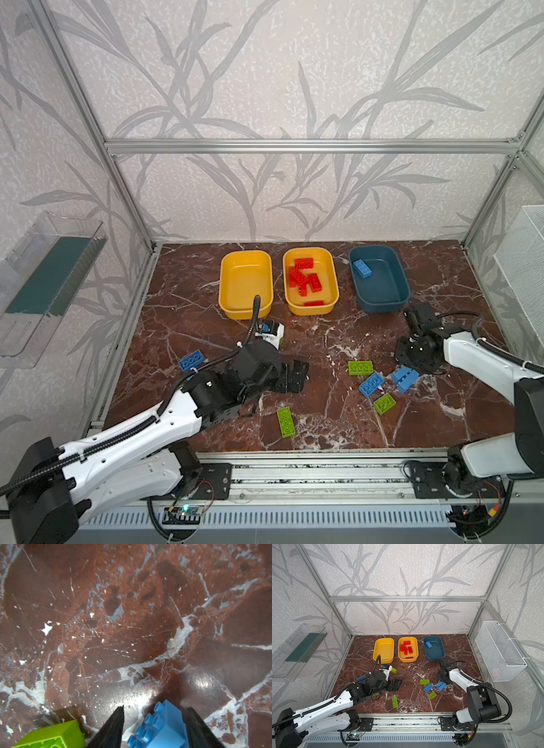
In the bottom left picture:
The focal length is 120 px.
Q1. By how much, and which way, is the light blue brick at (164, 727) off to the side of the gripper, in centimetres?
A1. 0.9 to the right

